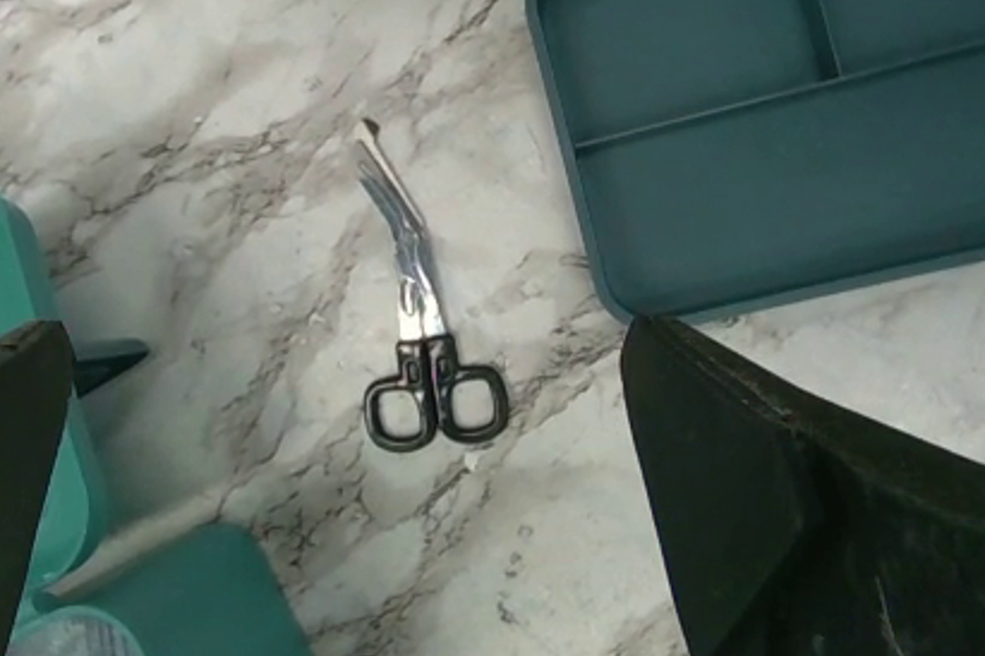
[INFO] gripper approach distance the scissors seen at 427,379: 126 millimetres.
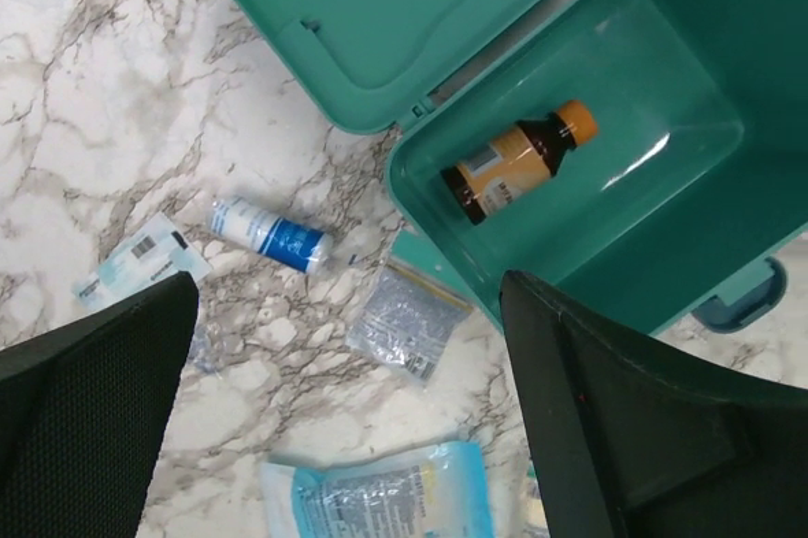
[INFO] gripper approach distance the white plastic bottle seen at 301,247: 135 millimetres.
